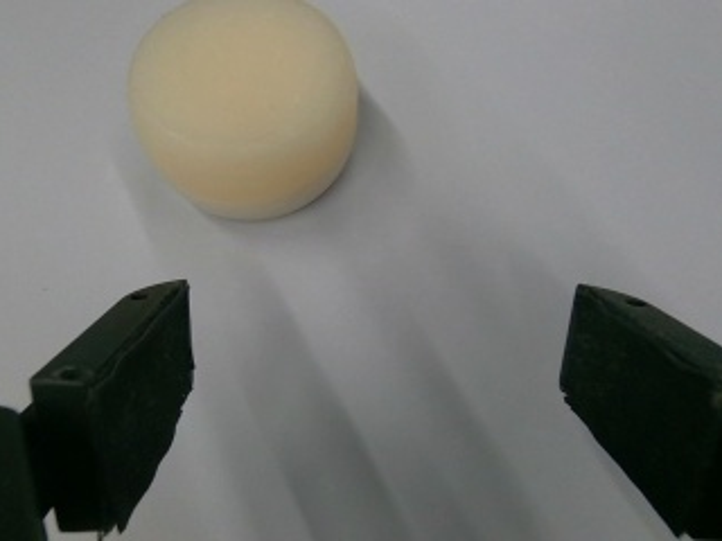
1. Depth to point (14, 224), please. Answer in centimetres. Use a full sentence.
The z-distance from the camera to point (14, 224) is 15 centimeters.
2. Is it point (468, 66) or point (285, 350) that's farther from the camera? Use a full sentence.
Comparing point (285, 350) and point (468, 66), the more distant object is point (468, 66).
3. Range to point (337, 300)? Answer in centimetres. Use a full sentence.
The distance from the camera to point (337, 300) is 14 centimeters.
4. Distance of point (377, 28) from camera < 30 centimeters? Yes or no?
yes
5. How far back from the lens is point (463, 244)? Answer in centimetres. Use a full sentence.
The estimated depth of point (463, 244) from the camera is 15 centimeters.
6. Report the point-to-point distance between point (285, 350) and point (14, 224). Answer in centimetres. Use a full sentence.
The distance from point (285, 350) to point (14, 224) is 10 centimeters.
